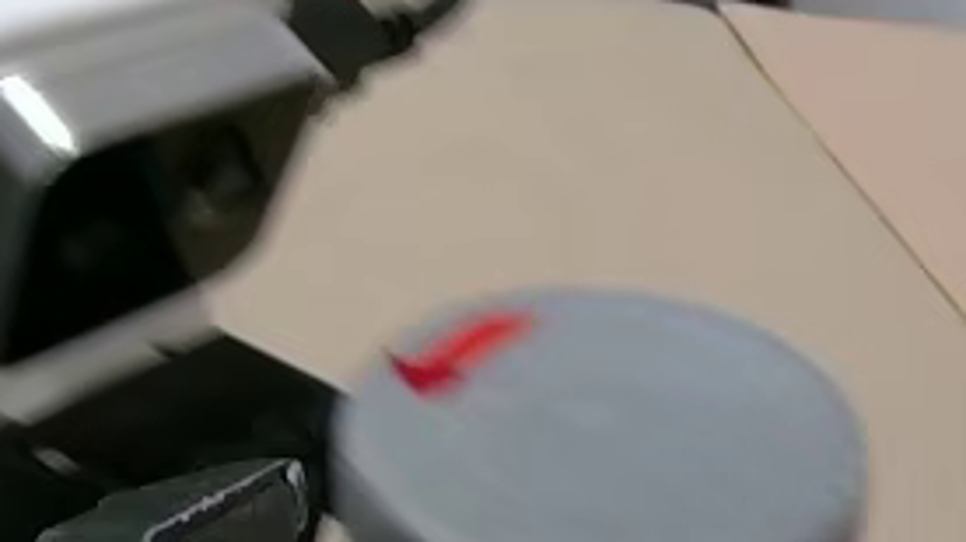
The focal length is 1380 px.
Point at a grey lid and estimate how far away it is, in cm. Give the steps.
Position in the image: (631, 470)
Endpoints: (337, 468), (862, 468)
Apparent size = 862 - 337 = 525 px
Real size: about 4.7 cm
Depth = focal length * real size / apparent size = 1380 * 4.7 / 525 = 12.4 cm
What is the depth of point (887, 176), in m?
0.580
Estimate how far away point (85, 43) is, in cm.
13.9
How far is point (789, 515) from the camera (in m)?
0.119
